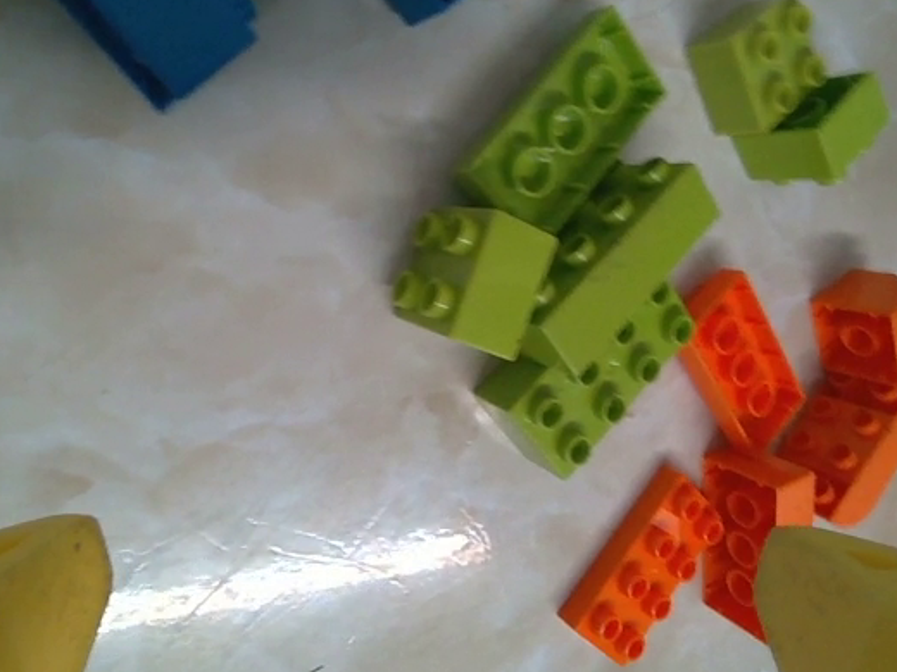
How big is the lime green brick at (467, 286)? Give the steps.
Physical size ~ 3.1 cm
Opposite edges: (448, 337), (496, 210)
Size in pixels = sqrt((496 - 448)**2 + (337 - 210)**2) = 136 px
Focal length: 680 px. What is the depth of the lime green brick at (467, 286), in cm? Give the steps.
Depth = focal length * physical size / size in pixels = 680 * 3.1 / 136 = 15.5 cm
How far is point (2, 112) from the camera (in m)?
0.135
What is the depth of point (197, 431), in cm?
16.3
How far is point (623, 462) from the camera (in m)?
0.230
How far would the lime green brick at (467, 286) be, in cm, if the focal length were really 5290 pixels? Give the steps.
Depth = focal length * physical size / size in pixels = 5290 * 3.1 / 136 = 120.6 cm
